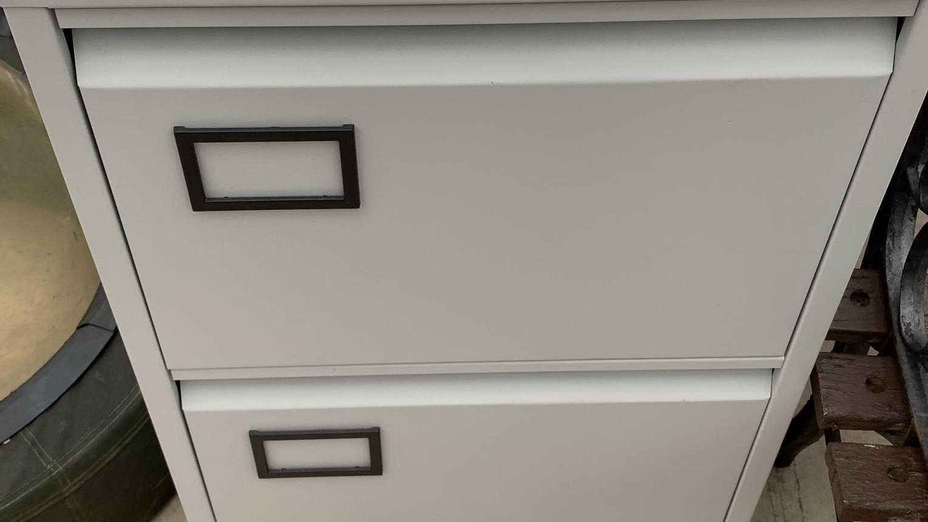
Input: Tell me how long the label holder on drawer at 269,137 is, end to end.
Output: 97mm
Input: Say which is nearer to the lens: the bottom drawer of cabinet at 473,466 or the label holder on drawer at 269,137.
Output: The label holder on drawer
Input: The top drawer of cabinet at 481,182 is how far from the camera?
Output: 840mm
